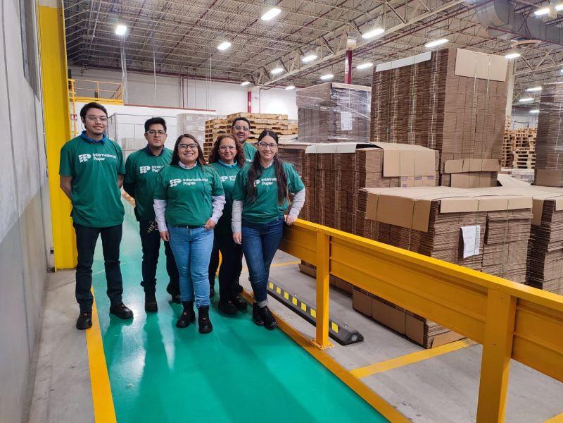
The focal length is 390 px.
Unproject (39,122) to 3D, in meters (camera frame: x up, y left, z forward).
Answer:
(1.31, 3.58, 5.71)

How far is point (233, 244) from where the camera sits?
13.3 feet

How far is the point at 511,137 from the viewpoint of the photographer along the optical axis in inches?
618

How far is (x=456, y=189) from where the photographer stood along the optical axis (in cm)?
425

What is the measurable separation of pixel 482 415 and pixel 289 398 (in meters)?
1.27

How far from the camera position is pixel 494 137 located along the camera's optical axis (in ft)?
16.0

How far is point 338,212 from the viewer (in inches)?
190

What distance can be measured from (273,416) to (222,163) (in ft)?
7.98

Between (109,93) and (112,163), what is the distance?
2383 centimetres

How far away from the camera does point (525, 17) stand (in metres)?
13.1

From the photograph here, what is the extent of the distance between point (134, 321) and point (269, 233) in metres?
1.75

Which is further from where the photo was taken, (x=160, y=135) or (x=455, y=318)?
(x=160, y=135)

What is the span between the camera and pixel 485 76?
15.2 ft

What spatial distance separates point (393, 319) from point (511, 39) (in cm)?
1536

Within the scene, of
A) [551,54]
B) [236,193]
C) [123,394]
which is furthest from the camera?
[551,54]

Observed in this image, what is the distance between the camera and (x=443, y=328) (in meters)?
3.59

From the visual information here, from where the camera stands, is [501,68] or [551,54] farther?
[551,54]

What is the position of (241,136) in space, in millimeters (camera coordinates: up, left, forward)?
(875, 464, 4523)

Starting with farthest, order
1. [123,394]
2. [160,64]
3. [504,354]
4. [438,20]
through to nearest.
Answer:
[160,64] → [438,20] → [123,394] → [504,354]

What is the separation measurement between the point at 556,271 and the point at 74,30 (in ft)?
65.2

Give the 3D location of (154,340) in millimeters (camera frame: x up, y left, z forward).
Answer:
(-1200, 1181, 3602)

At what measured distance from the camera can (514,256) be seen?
148 inches

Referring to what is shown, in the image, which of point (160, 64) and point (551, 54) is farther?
point (160, 64)
